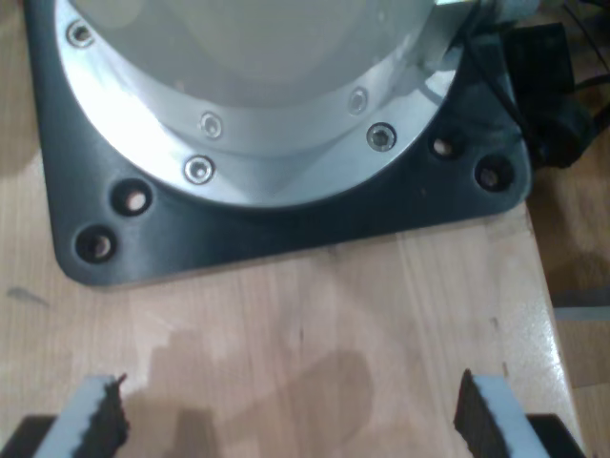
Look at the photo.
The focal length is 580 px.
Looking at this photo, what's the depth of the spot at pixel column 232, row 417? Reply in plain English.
The distance between the lens and the spot at pixel column 232, row 417 is 0.173 m.
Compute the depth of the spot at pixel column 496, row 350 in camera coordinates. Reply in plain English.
The spot at pixel column 496, row 350 sits 0.178 m from the camera.
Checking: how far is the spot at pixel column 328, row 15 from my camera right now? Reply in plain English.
Seen from the camera, the spot at pixel column 328, row 15 lies at a depth of 0.077 m.
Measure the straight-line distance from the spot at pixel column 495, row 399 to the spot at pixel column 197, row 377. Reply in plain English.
The direct distance between the spot at pixel column 495, row 399 and the spot at pixel column 197, row 377 works out to 0.093 m.
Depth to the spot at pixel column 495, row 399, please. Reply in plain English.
The spot at pixel column 495, row 399 sits 0.112 m from the camera.
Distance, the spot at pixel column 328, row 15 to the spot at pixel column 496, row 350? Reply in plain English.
The Euclidean distance from the spot at pixel column 328, row 15 to the spot at pixel column 496, row 350 measures 0.132 m.
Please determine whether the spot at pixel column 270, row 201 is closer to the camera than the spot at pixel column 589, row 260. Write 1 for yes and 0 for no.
1
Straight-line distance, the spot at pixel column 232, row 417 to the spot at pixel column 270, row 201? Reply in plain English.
Straight-line distance, the spot at pixel column 232, row 417 to the spot at pixel column 270, row 201: 0.066 m.
